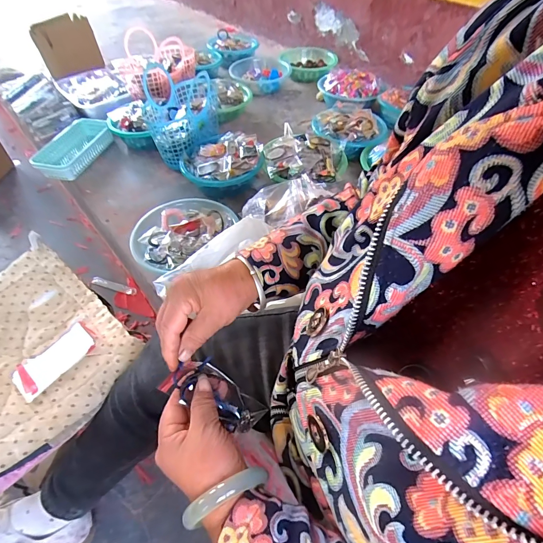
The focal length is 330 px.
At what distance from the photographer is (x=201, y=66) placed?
137.5 centimetres

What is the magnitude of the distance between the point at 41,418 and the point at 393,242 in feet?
1.83

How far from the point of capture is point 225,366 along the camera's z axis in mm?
452

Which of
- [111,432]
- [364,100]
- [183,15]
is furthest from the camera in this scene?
[183,15]

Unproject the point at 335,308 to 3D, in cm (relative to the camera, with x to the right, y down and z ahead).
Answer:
(4.6, 2.7, 23.9)

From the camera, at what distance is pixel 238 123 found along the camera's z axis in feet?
4.05

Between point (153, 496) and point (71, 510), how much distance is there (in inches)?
5.83

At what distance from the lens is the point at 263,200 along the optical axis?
786mm

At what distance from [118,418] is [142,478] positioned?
28.0cm

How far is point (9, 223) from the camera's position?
46.83 inches

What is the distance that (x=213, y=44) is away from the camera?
155.1 cm

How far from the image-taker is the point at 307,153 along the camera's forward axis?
0.91 meters

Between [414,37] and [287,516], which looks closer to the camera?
[287,516]

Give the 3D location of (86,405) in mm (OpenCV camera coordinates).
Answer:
(-284, 207, 504)

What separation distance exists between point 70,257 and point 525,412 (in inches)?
46.68

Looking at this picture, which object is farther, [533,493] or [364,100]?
[364,100]

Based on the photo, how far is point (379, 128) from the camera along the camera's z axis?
1.03 metres

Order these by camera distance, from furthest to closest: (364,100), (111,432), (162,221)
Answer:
(364,100)
(162,221)
(111,432)

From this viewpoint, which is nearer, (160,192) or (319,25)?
(160,192)

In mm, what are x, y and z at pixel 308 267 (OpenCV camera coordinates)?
(39, -4, 356)

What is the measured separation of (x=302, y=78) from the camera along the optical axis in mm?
1409

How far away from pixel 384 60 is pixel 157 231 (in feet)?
3.84

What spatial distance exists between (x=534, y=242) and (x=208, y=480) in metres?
0.27
